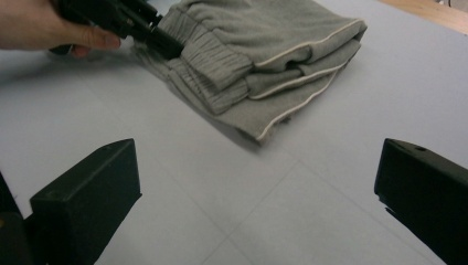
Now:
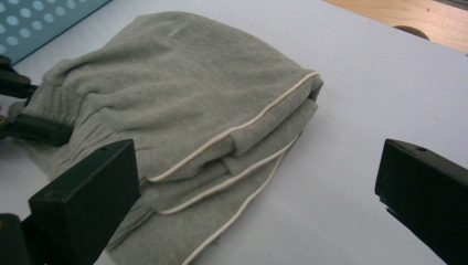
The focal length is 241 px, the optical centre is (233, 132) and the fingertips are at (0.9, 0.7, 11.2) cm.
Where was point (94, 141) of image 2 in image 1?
[207, 49]
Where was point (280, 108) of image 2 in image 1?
[340, 35]
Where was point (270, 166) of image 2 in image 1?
[326, 79]
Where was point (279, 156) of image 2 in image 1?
[334, 72]
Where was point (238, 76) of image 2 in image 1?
[305, 24]
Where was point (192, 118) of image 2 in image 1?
[276, 42]
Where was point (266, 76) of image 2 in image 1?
[327, 22]
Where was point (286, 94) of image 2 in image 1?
[345, 27]
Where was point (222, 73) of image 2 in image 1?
[291, 23]
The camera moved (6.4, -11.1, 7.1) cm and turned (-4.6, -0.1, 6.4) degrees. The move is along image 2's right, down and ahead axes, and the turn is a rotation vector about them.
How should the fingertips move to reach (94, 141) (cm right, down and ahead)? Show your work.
Match in image 1: (207, 49)
Lens distortion: small
Without the rotation = (207, 49) rotated by (4.6, 0.1, -6.4) degrees = (196, 30)
Disparity in y = 30 − 141 = -111 px
Pixels from centre = 30 − 132 = -102 px
Depth = (focal length × move down − pixels from centre × move ahead) / disparity = (241 × (-11.1) − (-102) × 7.1) / (-111) = (-2675.1 − (-724.2)) / (-111) = -1950.9 / (-111) = 17.6 cm
Right of the camera = (x − centre x) × depth / focal length = (94 − 233) × 17.6 / 241 = -10.2 cm
Down from the camera = (y − centre y) × depth / focal length = (141 − 132) × 17.6 / 241 = 0.7 cm
From the fingertips = (right, down, depth) − fingertips = (-10.2, 0.7, 17.6) − (0.9, 0.7, 11.2) = (-11.1, 0.0, 6.4) cm
If I closed now, would that point be between the fingertips? no
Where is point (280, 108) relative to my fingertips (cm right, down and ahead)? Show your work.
Match in image 1: (340, 35)
Lens distortion: small
Without the rotation = (340, 35) rotated by (4.6, 0.1, -6.4) degrees = (332, 0)
Disparity in y = 0 − 108 = -108 px
Pixels from centre = 0 − 132 = -132 px
Depth = (focal length × move down − pixels from centre × move ahead) / disparity = (241 × (-11.1) − (-132) × 7.1) / (-108) = (-2675.1 − (-937.2)) / (-108) = -1737.9 / (-108) = 16.1 cm
Right of the camera = (x − centre x) × depth / focal length = (280 − 233) × 16.1 / 241 = 3.1 cm
Down from the camera = (y − centre y) × depth / focal length = (108 − 132) × 16.1 / 241 = -1.6 cm
From the fingertips = (right, down, depth) − fingertips = (3.1, -1.6, 16.1) − (0.9, 0.7, 11.2) = (2.2, -2.3, 4.9) cm
If I closed now, would that point be between the fingertips? no
